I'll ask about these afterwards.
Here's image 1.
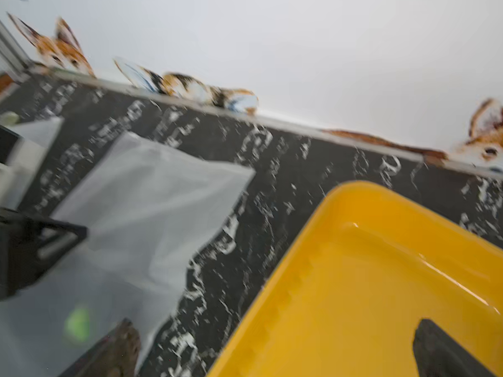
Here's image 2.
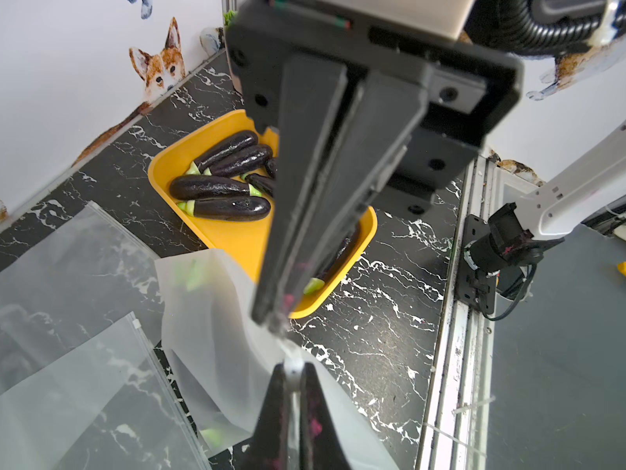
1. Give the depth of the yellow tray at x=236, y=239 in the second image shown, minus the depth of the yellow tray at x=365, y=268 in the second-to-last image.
117 millimetres
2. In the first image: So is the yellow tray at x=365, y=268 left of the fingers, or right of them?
right
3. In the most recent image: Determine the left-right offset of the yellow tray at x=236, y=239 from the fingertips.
left 102 millimetres
